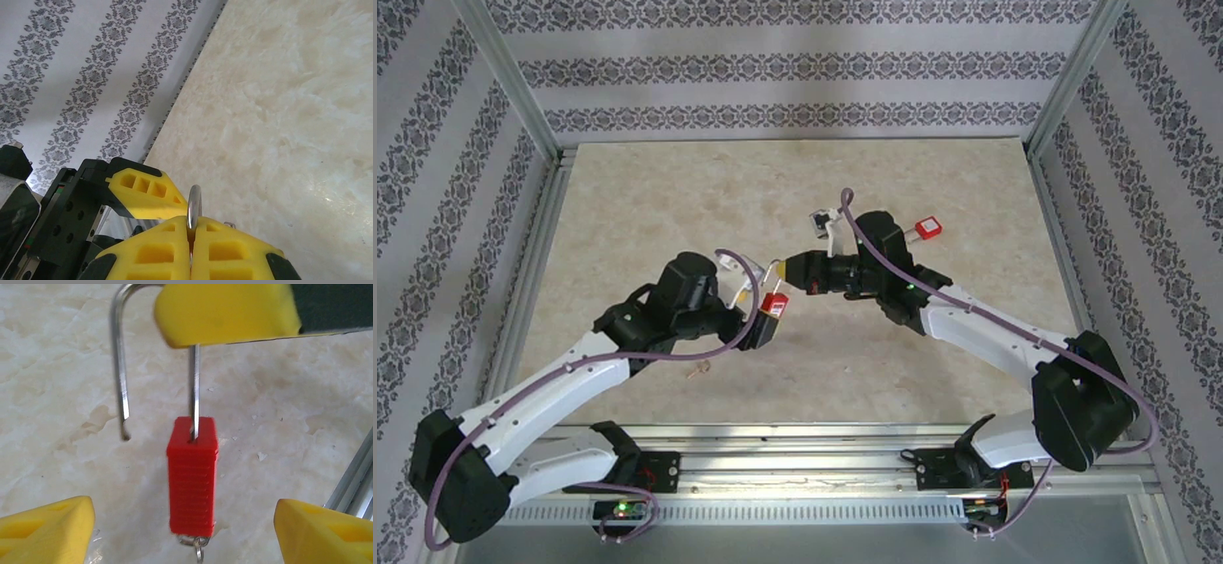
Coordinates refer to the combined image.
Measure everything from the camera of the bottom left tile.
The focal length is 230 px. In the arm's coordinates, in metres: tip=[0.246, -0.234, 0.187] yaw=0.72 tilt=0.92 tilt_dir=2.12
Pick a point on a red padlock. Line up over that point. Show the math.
Red padlock: pixel (193, 476)
Spot straight below the gripper: (180, 511)
Offset right in the image ≈ 0.003 m
Offset up in the image ≈ 0.012 m
Image right, in the arm's axes = (cos(yaw), sin(yaw)) = (cos(0.72), sin(0.72)) = (0.752, 0.659)
Image up, in the arm's axes = (-sin(yaw), cos(yaw)) = (-0.659, 0.752)
Move = offset right × image right + offset up × image up = 0.003 × (0.752, 0.659) + 0.012 × (-0.659, 0.752) = (-0.006, 0.011) m
Target = tip + move = (0.246, -0.234) + (-0.006, 0.011) = (0.240, -0.223) m
Distance to move = √((-0.006)² + 0.011²) = 0.013 m
Lined up already (within 0.02 m)? 0.013 < 0.02, so yes
